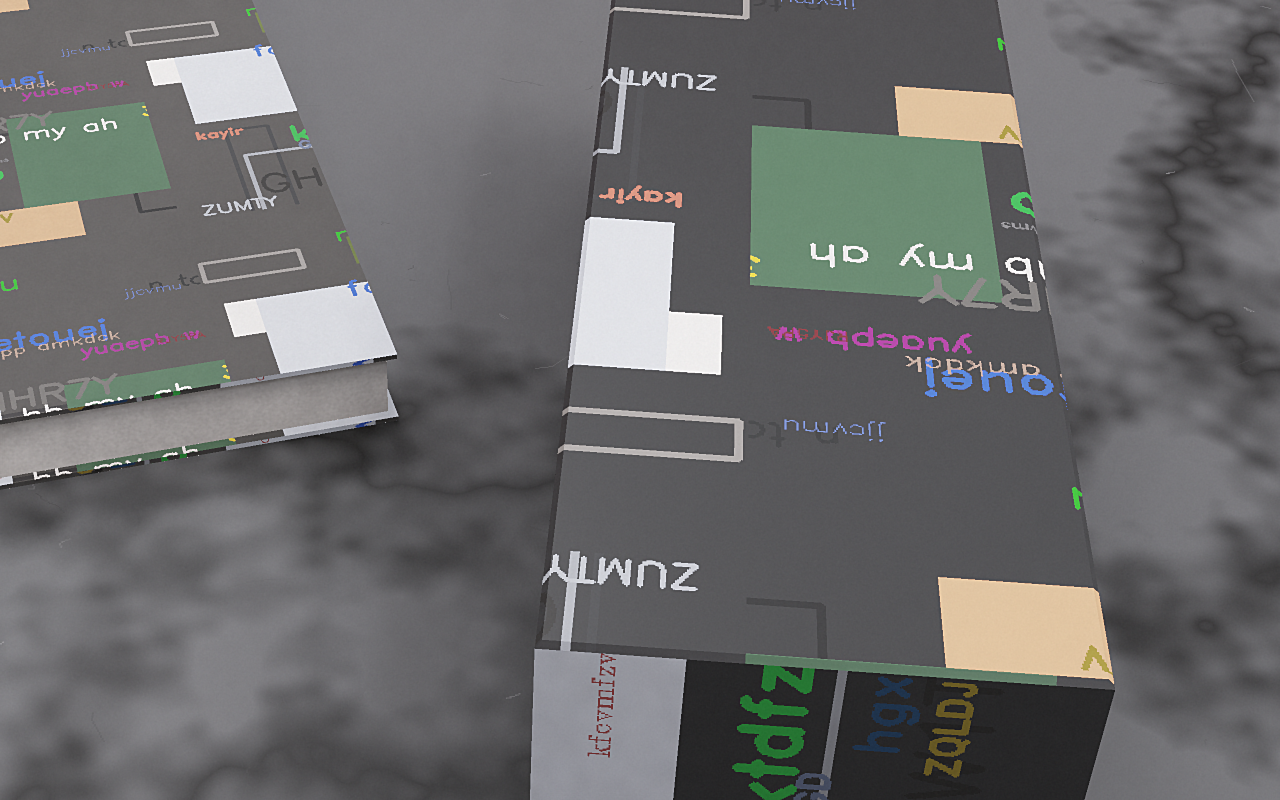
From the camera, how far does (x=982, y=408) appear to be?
0.968 ft

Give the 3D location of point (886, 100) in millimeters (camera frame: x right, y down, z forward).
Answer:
(41, -50, 357)

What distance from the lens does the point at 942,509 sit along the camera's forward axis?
278 mm

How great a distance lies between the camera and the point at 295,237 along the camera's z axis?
0.416 m

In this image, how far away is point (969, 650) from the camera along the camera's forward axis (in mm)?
259

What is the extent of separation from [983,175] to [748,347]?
0.062m

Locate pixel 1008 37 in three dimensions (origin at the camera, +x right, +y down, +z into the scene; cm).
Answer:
(9.0, -8.9, 52.4)

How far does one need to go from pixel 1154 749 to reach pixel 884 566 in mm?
99

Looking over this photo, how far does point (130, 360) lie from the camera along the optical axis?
15.10 inches

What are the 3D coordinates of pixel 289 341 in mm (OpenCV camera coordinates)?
(-64, -11, 390)

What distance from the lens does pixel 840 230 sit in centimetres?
32.7

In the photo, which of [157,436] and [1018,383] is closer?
[1018,383]

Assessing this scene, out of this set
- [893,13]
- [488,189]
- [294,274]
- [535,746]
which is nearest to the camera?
[535,746]

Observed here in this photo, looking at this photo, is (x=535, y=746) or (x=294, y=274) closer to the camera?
(x=535, y=746)

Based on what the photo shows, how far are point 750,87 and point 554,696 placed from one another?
0.441 ft

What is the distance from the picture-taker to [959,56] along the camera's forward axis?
0.370m

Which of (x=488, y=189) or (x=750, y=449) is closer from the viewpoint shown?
(x=750, y=449)

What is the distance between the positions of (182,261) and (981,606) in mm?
200

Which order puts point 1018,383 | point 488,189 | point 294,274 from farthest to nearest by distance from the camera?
point 488,189, point 294,274, point 1018,383

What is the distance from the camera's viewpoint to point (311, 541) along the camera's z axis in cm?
37.2

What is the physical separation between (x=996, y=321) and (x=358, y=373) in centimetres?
13.1

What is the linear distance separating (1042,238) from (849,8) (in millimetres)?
97

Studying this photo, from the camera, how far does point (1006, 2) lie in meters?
0.538
